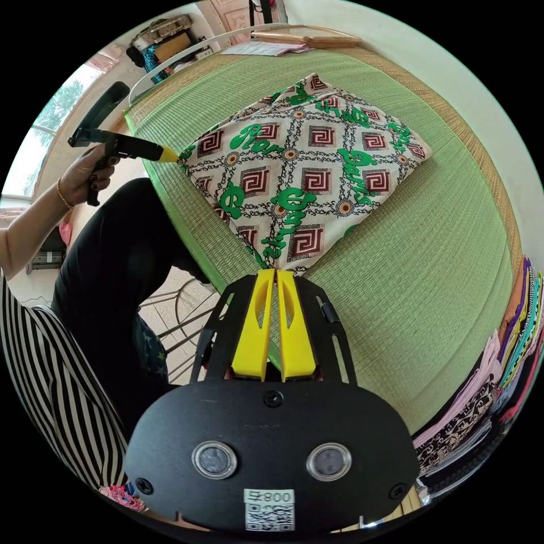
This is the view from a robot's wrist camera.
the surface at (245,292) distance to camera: 3.8in
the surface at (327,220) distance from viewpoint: 7.4in
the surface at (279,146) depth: 7.1in
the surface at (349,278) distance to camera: 7.5in
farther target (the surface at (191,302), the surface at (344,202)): the surface at (191,302)
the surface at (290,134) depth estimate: 7.0in
